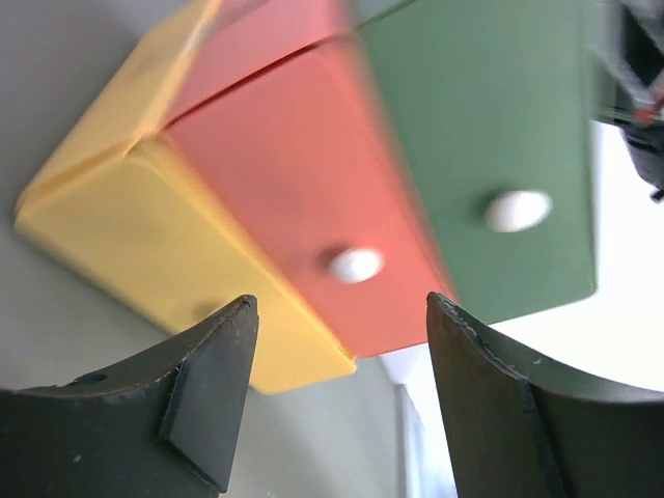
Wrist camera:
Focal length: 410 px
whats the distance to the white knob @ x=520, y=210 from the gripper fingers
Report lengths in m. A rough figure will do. The fingertips are 0.08 meters from the white knob @ x=520, y=210.
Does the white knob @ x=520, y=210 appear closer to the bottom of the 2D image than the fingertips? No.
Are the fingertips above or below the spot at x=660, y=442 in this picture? In the picture, the fingertips are above the spot at x=660, y=442.
